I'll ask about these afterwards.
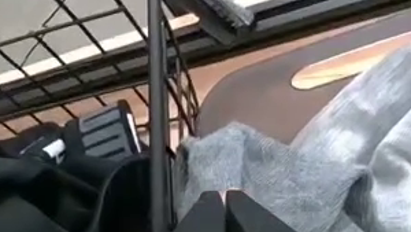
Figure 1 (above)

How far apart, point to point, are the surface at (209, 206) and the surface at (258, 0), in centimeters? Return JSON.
{"value_cm": 19.5}

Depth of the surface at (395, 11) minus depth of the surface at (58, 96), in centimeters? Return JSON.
{"value_cm": -5.6}

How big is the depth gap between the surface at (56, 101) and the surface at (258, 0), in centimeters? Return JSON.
{"value_cm": 4.2}

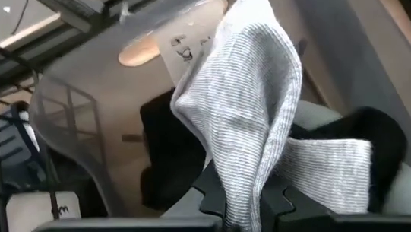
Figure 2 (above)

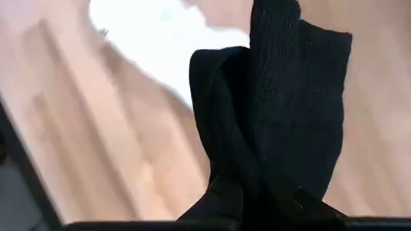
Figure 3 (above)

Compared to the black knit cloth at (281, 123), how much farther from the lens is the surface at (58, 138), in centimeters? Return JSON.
{"value_cm": 19.3}

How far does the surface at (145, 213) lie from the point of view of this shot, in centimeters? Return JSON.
{"value_cm": 29.4}

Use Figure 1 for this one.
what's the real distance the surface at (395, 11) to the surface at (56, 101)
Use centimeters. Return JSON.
{"value_cm": 22.2}

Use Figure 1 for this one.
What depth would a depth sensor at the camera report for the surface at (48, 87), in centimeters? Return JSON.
{"value_cm": 30.9}

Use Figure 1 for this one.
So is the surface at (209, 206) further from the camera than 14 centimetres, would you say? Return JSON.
{"value": false}

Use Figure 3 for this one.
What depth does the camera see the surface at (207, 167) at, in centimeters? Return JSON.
{"value_cm": 27.4}

